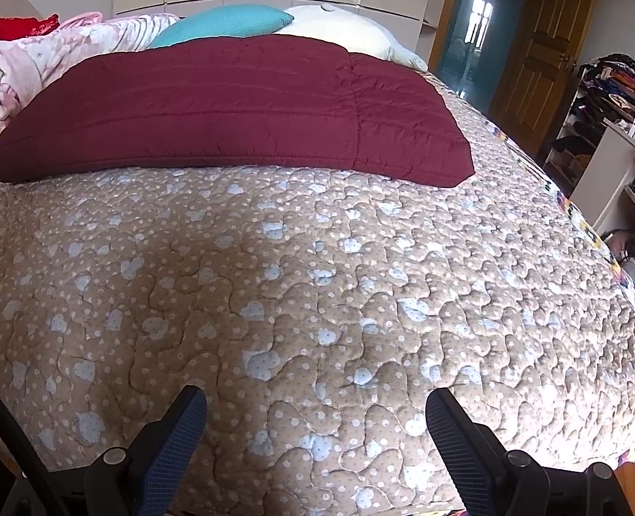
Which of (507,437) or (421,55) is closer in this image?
(507,437)

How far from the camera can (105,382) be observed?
124mm

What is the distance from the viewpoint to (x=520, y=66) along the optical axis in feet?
7.248

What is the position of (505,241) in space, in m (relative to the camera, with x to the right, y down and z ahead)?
(0.164, -0.020, 0.250)

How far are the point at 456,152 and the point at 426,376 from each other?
0.604 ft

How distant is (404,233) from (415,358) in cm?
10.1

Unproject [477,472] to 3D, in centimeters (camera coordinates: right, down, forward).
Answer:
(4.2, 5.4, 6.3)

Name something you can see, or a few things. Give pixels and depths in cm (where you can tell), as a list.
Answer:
- turquoise pillow (223,23)
- dark red quilted garment (238,112): 22.9 cm

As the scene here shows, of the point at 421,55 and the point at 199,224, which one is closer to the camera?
the point at 199,224

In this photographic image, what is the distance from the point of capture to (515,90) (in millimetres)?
2346

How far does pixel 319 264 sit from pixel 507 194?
25.8cm

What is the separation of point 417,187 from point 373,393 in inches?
8.11

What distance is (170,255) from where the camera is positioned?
0.608ft

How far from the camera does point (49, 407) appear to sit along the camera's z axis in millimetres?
108

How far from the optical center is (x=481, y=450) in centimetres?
6.7

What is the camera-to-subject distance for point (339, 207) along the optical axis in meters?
0.241

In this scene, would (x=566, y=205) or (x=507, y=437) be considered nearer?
(x=507, y=437)

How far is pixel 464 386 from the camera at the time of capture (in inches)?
5.92
